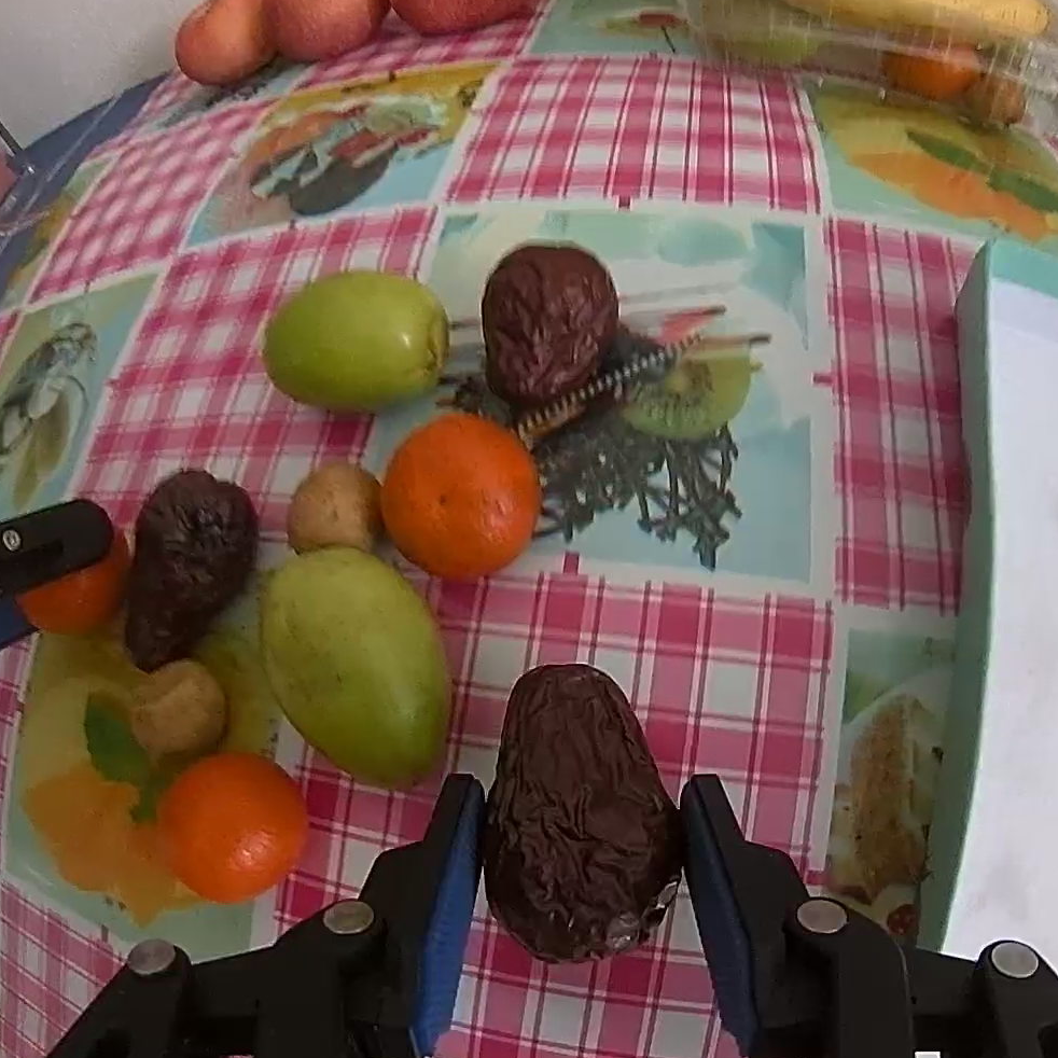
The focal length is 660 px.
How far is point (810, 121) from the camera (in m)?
0.180
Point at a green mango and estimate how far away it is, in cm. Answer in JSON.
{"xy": [353, 664], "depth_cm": 11.9}
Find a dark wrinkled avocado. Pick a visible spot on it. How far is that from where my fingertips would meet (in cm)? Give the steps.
Where the fingertips would meet: at (580, 806), depth ≈ 12.9 cm
Dark wrinkled avocado: at (579, 816), depth ≈ 10.1 cm
Forward = object depth - fingertip depth = 10.1 - 12.9 = -2.8 cm
Right of the fingertips ≈ -0.1 cm
Down from the fingertips ≈ -0.6 cm
Total distance = √(forward² + right² + down²) = √((-2.8)² + (-0.1)² + (-0.6)²) = 2.9 cm
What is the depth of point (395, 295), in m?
0.143
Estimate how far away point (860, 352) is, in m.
0.158
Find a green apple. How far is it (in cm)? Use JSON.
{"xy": [353, 339], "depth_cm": 14.2}
